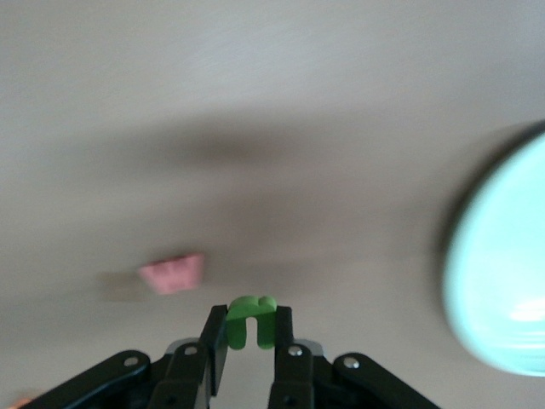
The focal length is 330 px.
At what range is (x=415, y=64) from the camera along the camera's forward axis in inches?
7.80

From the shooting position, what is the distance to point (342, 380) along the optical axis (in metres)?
0.10

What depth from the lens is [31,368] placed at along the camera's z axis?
0.801ft

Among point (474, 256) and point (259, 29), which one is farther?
point (474, 256)

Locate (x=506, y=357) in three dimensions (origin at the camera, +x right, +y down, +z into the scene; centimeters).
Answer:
(17.3, 11.3, 24.4)

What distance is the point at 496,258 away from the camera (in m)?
0.23

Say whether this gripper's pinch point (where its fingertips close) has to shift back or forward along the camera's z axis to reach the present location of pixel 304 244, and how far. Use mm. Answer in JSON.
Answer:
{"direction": "forward", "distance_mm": 65}

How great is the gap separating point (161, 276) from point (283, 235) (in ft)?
0.29

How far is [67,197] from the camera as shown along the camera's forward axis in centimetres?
20.8

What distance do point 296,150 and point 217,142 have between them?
0.05 m

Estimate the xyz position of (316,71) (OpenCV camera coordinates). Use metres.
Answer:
(0.025, -0.080, 0.196)

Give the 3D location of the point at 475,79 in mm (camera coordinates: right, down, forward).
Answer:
(125, -78, 203)

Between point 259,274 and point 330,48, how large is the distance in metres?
0.15

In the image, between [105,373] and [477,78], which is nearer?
[105,373]

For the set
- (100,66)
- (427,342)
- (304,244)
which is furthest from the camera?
(427,342)

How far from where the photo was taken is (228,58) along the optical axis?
0.624ft

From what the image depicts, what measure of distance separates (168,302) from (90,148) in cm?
11.5

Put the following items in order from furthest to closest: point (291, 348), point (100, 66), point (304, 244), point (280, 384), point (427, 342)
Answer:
1. point (427, 342)
2. point (304, 244)
3. point (100, 66)
4. point (291, 348)
5. point (280, 384)

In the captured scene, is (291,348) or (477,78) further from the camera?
(477,78)

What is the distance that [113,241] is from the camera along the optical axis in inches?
8.61

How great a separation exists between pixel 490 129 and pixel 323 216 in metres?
0.12

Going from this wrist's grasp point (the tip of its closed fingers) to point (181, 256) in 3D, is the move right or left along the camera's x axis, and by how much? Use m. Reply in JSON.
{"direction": "left", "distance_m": 0.053}

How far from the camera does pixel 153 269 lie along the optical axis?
0.22m

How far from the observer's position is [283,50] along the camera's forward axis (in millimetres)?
191

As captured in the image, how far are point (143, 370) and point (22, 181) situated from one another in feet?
0.54

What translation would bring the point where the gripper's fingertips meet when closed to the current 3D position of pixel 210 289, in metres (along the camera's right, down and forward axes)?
(-0.035, 0.000, 0.071)

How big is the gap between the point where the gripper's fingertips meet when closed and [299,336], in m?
0.10
